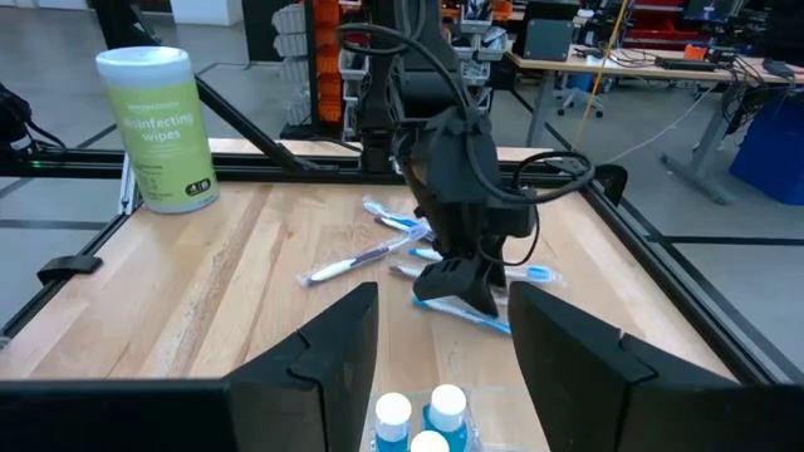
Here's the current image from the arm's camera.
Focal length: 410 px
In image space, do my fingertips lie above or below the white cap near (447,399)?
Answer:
above
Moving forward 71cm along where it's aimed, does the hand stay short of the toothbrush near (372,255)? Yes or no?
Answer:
no
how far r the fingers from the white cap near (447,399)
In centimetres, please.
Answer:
around 18.0cm
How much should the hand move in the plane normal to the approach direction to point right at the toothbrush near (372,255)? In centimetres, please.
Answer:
left by 5.2cm and down by 16.4cm
